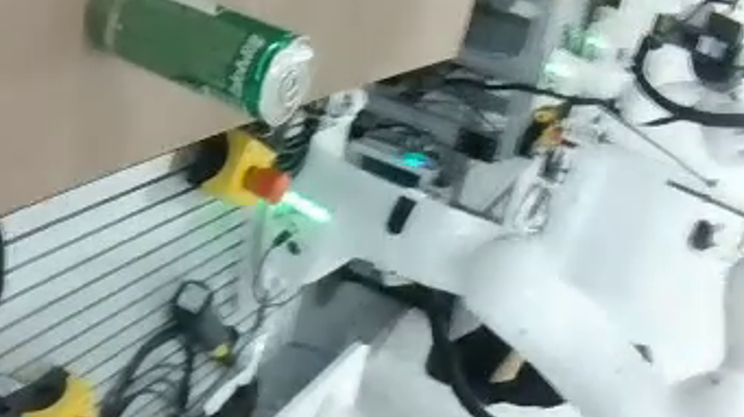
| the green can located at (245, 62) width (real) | 0.05 metres |
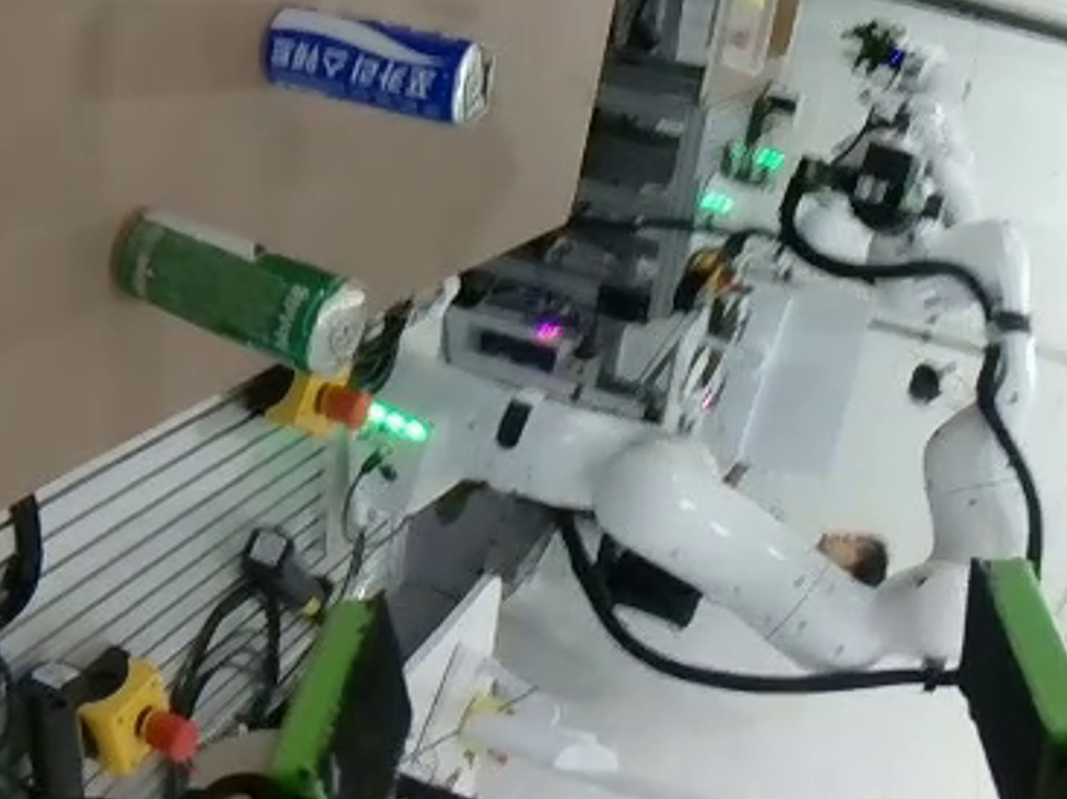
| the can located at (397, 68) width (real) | 0.05 metres |
